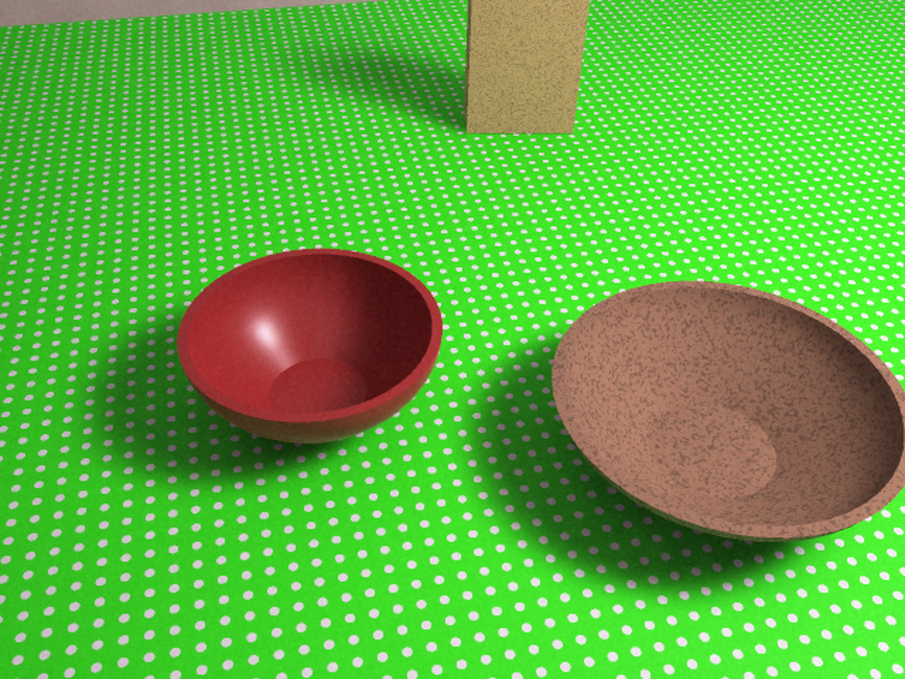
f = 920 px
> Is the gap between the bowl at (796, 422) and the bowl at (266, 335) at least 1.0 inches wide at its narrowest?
Yes.
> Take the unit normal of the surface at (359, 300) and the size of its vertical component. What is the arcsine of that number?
36°.
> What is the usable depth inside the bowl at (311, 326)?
1.4 inches.
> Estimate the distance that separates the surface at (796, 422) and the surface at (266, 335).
8.7 inches.
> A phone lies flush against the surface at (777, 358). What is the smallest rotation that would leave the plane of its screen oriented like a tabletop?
39°.
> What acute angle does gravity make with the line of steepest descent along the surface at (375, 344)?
50°.
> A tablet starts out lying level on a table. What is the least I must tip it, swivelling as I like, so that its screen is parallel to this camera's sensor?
48°.
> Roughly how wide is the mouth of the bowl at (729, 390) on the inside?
4.9 inches.
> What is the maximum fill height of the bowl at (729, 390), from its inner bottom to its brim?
1.3 inches.
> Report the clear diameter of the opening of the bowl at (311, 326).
3.7 inches.
